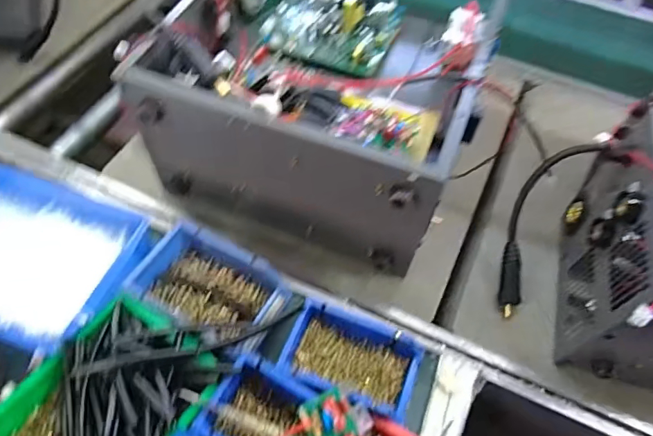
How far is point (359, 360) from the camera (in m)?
0.528
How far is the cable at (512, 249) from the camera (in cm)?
65.0
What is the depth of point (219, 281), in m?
0.573
